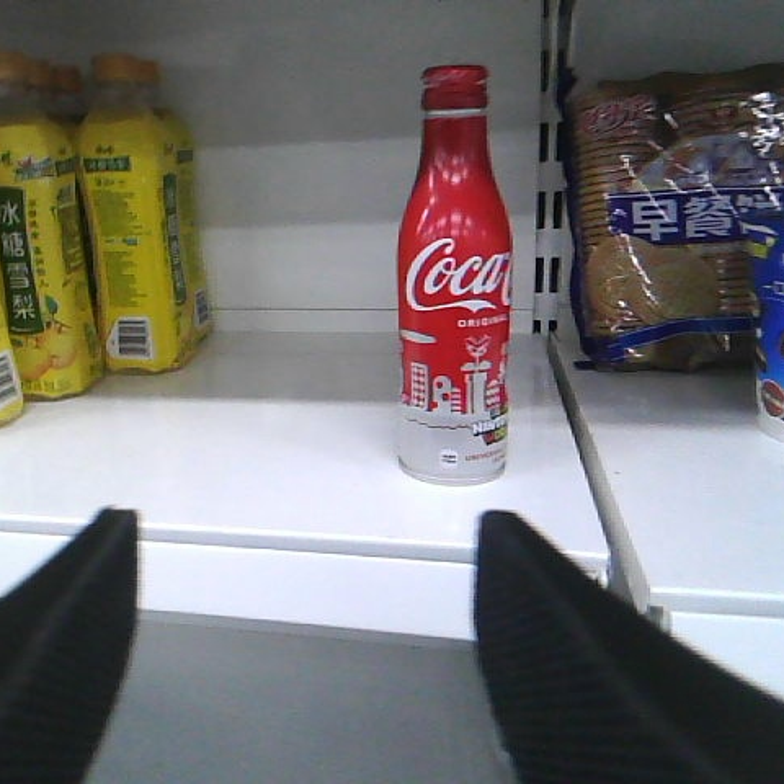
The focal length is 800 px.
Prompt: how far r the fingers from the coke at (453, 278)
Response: 24.8 centimeters.

